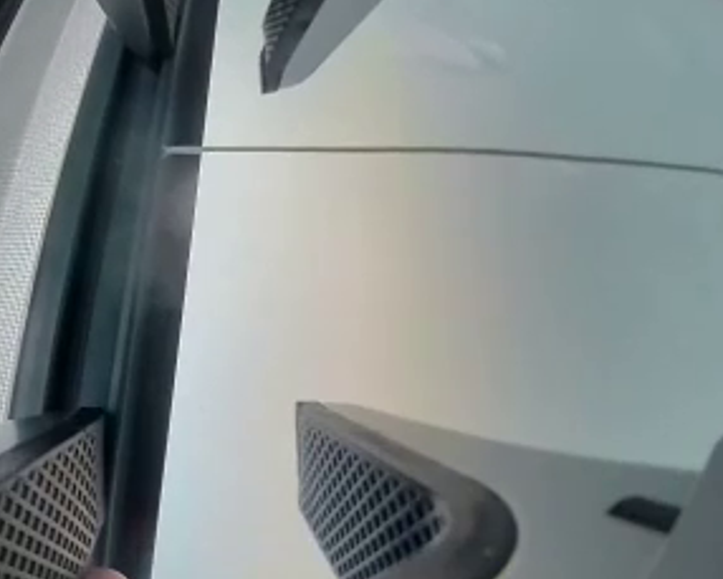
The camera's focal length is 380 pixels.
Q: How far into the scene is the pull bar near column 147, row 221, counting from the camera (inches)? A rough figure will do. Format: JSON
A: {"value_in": 4}
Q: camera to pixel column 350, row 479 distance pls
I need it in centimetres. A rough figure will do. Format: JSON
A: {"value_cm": 10}
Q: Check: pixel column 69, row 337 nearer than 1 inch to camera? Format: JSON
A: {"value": false}
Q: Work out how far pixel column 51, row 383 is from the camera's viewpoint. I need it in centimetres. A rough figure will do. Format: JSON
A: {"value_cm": 8}
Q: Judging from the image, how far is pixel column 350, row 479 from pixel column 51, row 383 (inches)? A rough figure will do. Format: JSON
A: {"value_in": 3}
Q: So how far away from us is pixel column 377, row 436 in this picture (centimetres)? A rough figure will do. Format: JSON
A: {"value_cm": 10}
